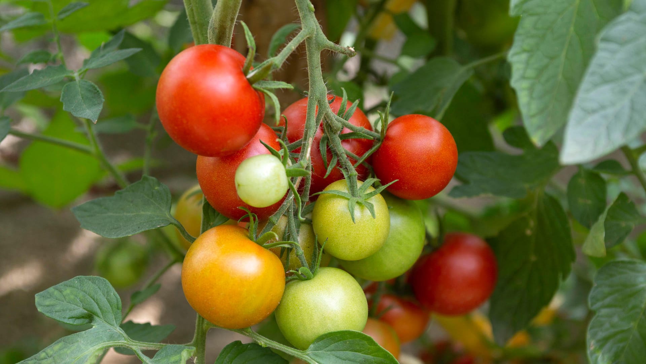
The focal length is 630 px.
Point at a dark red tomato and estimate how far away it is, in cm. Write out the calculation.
Position in the image: (209, 101)
Opposite edges: (183, 50), (234, 151)
Span in the image = √((234 - 183)² + (151 - 50)²) = 113 px
Actual span ≈ 5.0 cm
Distance from the camera = focal length × actual span / span in the image = 630 × 5.0 / 113 = 27.9 cm
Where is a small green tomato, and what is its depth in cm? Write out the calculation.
Position in the image: (261, 181)
Opposite edges: (239, 196), (283, 165)
Span in the image = √((283 - 239)² + (196 - 165)²) = 54 px
Actual span ≈ 2.4 cm
Distance from the camera = focal length × actual span / span in the image = 630 × 2.4 / 54 = 28.0 cm
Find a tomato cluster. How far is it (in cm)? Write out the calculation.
Position in the image: (330, 223)
Opposite edges: (157, 104), (467, 311)
Span in the image = √((467 - 157)² + (311 - 104)²) = 373 px
Actual span ≈ 18.7 cm
Distance from the camera = focal length × actual span / span in the image = 630 × 18.7 / 373 = 31.6 cm
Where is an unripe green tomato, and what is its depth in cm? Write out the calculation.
Position in the image: (321, 307)
Opposite edges: (278, 323), (362, 291)
Span in the image = √((362 - 278)² + (323 - 291)²) = 90 px
Actual span ≈ 4.5 cm
Distance from the camera = focal length × actual span / span in the image = 630 × 4.5 / 90 = 31.5 cm
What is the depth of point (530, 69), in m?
0.279
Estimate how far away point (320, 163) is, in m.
0.337
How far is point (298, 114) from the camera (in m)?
0.346
